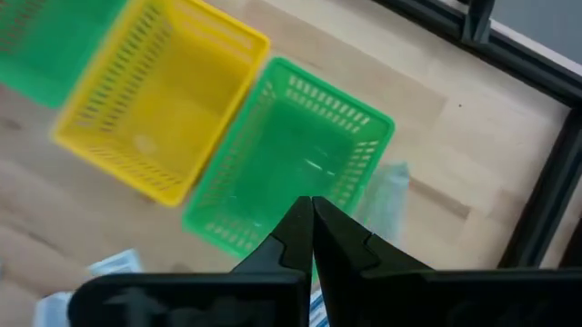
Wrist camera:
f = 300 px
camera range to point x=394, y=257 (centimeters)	6
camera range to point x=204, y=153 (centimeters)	24
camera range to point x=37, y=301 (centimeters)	27
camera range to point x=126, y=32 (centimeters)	24
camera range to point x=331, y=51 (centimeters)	30
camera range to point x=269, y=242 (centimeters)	7
